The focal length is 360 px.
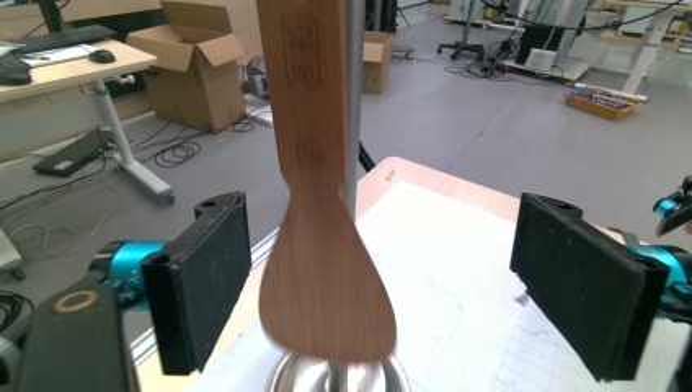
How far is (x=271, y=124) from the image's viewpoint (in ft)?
7.493

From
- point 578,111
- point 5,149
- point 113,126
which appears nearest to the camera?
point 5,149

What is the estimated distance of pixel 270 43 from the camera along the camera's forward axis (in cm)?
10.7

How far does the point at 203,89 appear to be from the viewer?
2.013 metres

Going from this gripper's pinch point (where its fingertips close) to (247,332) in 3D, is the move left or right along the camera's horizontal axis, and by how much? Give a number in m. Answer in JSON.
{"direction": "left", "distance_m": 0.126}

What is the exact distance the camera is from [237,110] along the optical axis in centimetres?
230.8

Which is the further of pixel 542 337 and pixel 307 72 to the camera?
pixel 542 337

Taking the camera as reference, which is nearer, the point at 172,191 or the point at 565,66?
the point at 172,191

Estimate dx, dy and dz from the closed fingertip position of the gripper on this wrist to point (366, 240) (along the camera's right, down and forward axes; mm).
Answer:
(21, 61, 431)

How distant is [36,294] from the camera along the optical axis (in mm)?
1205

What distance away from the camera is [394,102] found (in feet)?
8.814

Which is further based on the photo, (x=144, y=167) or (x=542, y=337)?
(x=144, y=167)

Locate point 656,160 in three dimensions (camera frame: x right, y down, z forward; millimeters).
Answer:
(1812, -204, 2049)

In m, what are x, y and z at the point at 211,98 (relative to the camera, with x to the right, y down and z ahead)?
(-0.792, -0.570, 2.072)

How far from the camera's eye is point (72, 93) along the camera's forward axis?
1.531 metres

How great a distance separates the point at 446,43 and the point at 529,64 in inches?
46.75

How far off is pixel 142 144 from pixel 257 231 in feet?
3.608

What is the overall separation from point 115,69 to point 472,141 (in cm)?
187.4

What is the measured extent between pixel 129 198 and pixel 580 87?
3.249 m

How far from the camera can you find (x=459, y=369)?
386mm

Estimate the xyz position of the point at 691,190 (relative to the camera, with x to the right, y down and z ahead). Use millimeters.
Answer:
(320, -5, 326)

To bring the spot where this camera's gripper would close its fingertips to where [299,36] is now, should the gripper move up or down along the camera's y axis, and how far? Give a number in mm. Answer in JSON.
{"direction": "up", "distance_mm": 55}

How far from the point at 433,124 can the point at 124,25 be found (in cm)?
202.2

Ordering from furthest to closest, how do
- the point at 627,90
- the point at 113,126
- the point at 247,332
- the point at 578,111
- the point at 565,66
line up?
the point at 565,66 → the point at 627,90 → the point at 578,111 → the point at 113,126 → the point at 247,332

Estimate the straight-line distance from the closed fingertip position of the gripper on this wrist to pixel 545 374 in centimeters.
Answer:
38.8

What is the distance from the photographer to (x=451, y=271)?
498 mm

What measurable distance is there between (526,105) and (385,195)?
252.8 centimetres
